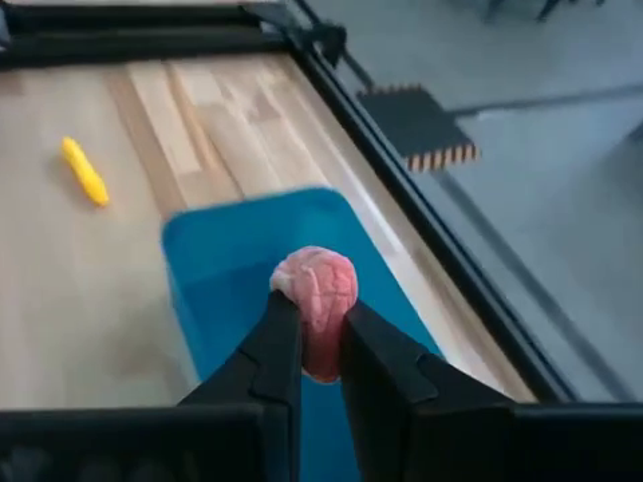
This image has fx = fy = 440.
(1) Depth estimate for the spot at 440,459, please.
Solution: 2.1 in
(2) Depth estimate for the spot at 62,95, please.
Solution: 14.1 in
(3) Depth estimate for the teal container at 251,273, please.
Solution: 12.5 in
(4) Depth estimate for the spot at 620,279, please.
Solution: 72.2 in
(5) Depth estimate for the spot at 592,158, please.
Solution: 90.9 in
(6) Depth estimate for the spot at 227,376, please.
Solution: 2.6 in
